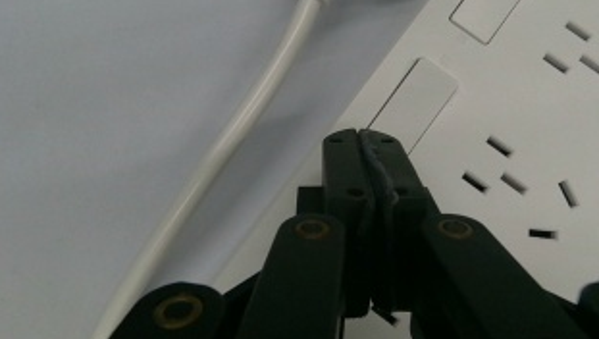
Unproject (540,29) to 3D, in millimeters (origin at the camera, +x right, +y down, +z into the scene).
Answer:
(71, -41, 117)

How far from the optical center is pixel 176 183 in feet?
0.47

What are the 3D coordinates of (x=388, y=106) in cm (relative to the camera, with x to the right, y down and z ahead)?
(2.5, -1.8, 11.7)

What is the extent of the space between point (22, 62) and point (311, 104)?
101 millimetres

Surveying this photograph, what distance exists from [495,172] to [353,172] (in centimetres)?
5.2

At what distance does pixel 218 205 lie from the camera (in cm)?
14.2

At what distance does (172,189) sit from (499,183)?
0.10m

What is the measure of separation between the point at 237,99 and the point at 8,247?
88 millimetres

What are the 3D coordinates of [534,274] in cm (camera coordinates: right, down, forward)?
(6.4, 2.9, 11.0)

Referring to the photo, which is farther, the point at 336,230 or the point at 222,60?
the point at 222,60

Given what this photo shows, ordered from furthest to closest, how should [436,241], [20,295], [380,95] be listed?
[20,295] → [380,95] → [436,241]

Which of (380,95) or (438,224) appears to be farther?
(380,95)

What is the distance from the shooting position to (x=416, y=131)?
0.379ft

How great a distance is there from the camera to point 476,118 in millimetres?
115

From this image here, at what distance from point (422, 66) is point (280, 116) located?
5.1 cm

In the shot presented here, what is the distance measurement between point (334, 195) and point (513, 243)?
0.209 feet

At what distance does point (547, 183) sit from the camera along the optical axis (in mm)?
112

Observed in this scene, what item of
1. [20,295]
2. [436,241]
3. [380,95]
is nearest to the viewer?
[436,241]

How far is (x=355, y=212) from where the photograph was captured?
7.8 centimetres

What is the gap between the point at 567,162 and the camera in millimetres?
113

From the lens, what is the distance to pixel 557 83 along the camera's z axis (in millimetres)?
115

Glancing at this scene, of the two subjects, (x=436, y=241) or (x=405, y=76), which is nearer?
(x=436, y=241)

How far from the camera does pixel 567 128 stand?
11.4 cm
